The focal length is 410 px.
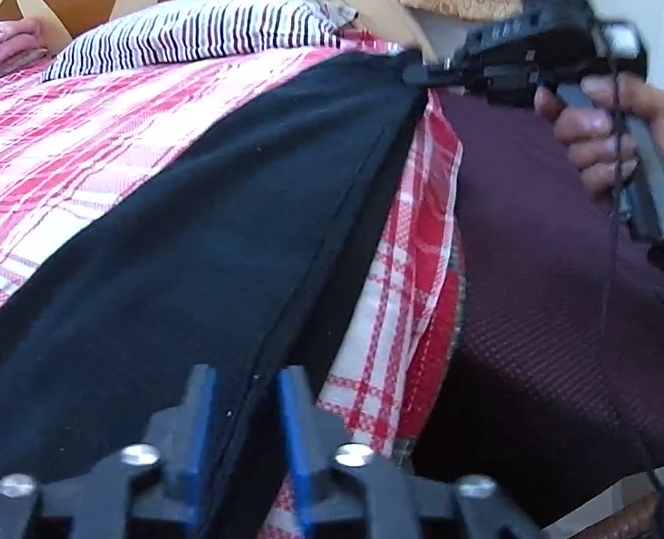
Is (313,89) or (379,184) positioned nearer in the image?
(379,184)

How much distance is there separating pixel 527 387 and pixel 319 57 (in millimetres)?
431

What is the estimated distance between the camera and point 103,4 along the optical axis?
33.87 inches

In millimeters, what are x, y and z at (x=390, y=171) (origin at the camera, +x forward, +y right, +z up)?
(220, 34, 53)

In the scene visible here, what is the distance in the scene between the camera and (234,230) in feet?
0.60

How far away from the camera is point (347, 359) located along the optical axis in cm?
15.7

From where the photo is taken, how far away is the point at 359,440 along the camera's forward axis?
0.469ft

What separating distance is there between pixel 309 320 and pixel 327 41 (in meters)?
0.56

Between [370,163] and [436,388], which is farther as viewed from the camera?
[370,163]

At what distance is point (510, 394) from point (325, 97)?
0.718ft

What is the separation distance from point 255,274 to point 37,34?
1359mm

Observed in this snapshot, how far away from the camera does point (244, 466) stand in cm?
11.6

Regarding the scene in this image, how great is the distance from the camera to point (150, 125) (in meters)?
0.32

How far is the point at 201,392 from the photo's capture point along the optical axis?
9.4 cm

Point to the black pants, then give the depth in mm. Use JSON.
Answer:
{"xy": [152, 246], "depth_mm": 175}

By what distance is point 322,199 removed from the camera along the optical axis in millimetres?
194

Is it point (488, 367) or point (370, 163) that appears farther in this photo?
point (370, 163)

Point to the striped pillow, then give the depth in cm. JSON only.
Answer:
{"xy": [205, 26], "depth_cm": 60.0}

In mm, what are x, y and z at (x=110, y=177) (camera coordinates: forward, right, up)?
(247, -152, 66)
